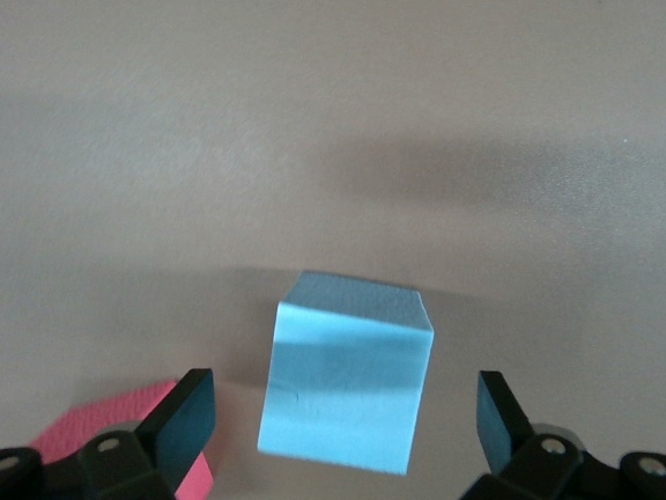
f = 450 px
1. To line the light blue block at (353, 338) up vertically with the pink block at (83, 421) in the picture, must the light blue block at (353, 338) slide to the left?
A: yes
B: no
A
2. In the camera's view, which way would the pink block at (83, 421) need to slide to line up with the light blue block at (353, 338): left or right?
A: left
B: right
B
